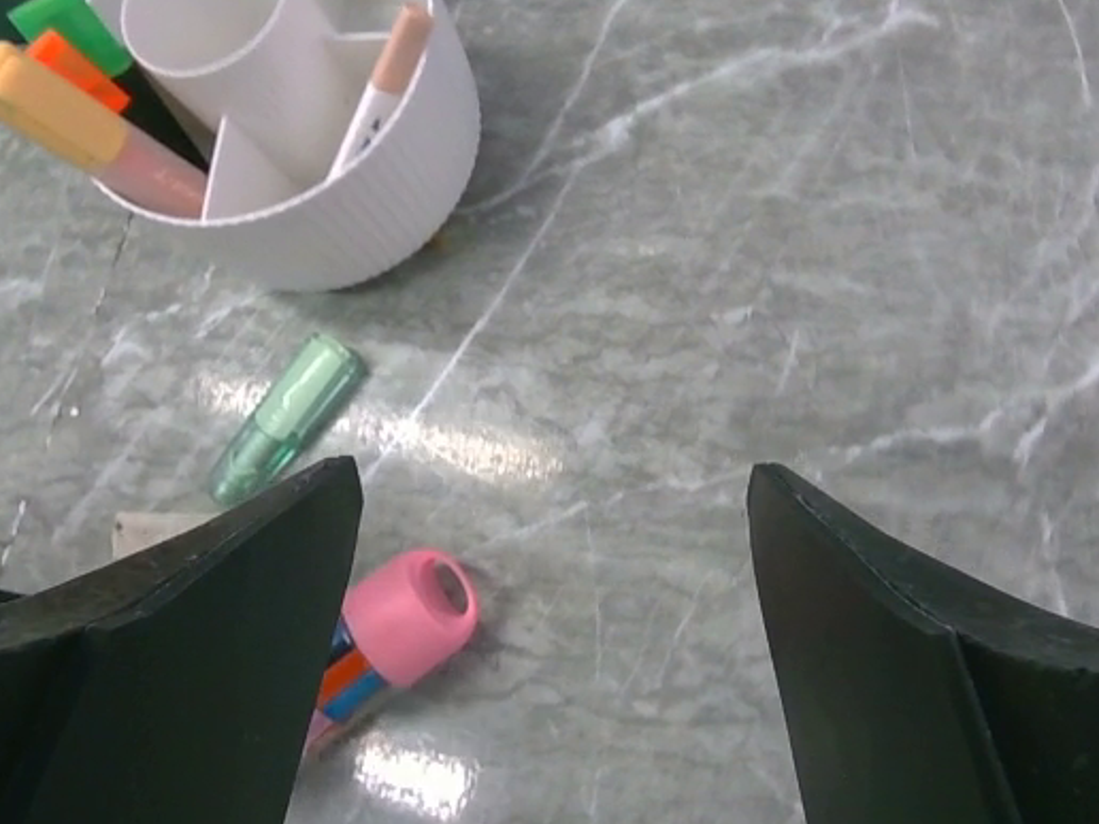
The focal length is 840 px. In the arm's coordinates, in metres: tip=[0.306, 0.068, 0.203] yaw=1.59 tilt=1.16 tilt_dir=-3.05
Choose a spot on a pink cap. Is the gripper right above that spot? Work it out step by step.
Pink cap: at (403, 620)
Going straight down, the gripper lands at: (653, 557)
Error right in the image ≈ -0.086 m
Error up in the image ≈ -0.024 m
Image right, in the arm's axes = (cos(yaw), sin(yaw)) = (cos(1.59), sin(1.59)) = (-0.019, 1.000)
Image up, in the arm's axes = (-sin(yaw), cos(yaw)) = (-1.000, -0.019)
Move = error right × image right + error up × image up = -0.086 × (-0.019, 1.000) + (-0.024) × (-1.000, -0.019) = (0.026, -0.086) m
Goal = tip + move = (0.306, 0.068) + (0.026, -0.086) = (0.332, -0.018) m
Distance to move = √(0.026² + (-0.086)²) = 0.090 m
Lined up (within 0.02 m)? 0.090 ≥ 0.02, so no
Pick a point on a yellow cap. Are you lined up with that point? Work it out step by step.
Yellow cap: at (11, 84)
Going straight down, the gripper lands at: (653, 557)
Error right in the image ≈ -0.186 m
Error up in the image ≈ 0.140 m
Image right, in the arm's axes = (cos(yaw), sin(yaw)) = (cos(1.59), sin(1.59)) = (-0.019, 1.000)
Image up, in the arm's axes = (-sin(yaw), cos(yaw)) = (-1.000, -0.019)
Move = error right × image right + error up × image up = -0.186 × (-0.019, 1.000) + 0.140 × (-1.000, -0.019) = (-0.136, -0.189) m
Goal = tip + move = (0.306, 0.068) + (-0.136, -0.189) = (0.170, -0.121) m
Distance to move = √((-0.136)² + (-0.189)²) = 0.233 m
Lined up (within 0.02 m)? 0.233 ≥ 0.02, so no
